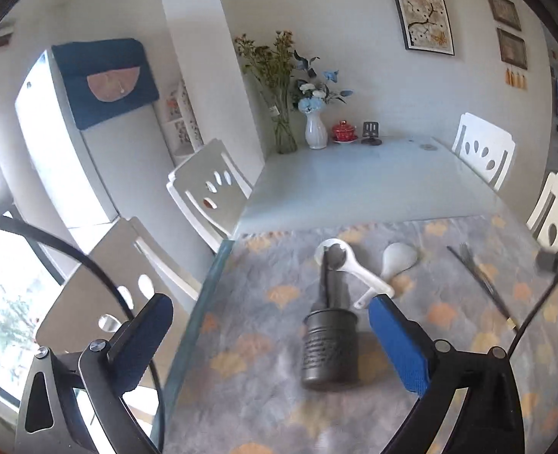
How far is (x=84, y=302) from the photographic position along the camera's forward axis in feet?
0.93

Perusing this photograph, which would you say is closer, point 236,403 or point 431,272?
point 236,403

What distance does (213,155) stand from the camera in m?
0.76

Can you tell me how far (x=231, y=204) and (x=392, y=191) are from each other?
504 mm

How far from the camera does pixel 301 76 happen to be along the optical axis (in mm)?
838

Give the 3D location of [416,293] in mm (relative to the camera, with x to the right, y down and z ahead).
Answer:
(218, 104, 317)

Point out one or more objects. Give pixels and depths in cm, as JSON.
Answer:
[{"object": "table", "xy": [366, 179], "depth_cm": 65.0}, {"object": "cloth", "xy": [256, 412], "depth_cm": 22.5}]

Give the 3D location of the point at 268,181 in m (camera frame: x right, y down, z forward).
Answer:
(-0.034, -0.149, 0.765)

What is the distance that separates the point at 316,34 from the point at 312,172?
23.91 inches

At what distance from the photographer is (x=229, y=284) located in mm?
414

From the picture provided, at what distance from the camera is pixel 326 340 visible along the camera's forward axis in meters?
0.24

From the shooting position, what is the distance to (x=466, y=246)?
356mm

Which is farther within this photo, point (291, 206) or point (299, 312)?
point (291, 206)

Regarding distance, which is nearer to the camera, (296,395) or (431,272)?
(296,395)

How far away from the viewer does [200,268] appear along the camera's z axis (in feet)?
4.56

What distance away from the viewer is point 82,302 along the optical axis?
0.917 ft

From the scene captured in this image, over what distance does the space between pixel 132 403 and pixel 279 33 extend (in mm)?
1150

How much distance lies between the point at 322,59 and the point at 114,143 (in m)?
0.93
